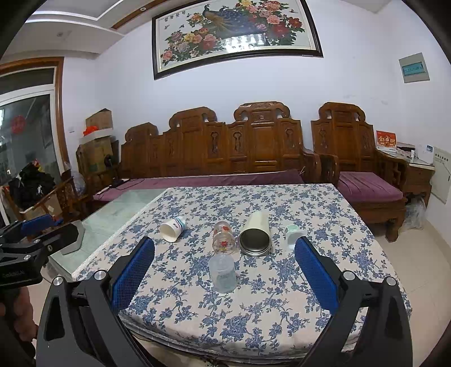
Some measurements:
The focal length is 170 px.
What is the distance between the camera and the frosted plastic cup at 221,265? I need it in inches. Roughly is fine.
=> approx. 13 inches
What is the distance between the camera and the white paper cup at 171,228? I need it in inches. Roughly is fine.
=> approx. 21 inches
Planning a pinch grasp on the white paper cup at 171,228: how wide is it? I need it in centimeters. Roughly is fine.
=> approx. 7 centimeters
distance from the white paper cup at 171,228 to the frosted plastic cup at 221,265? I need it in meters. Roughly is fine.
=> approx. 0.26 meters
